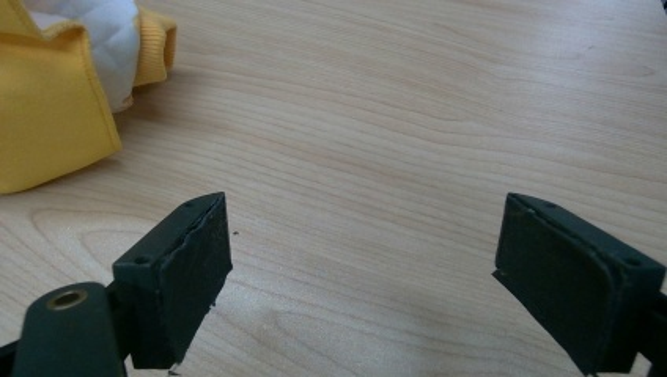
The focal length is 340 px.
The spot at (260, 167) appears at a camera distance of 6 inches.
The distance between the lens and the spot at (348, 314) is 5 inches.
The estimated depth of the spot at (373, 305) from the camera is 5 inches.
As the crow flies, the spot at (412, 256) to the spot at (29, 181) is 7 inches.
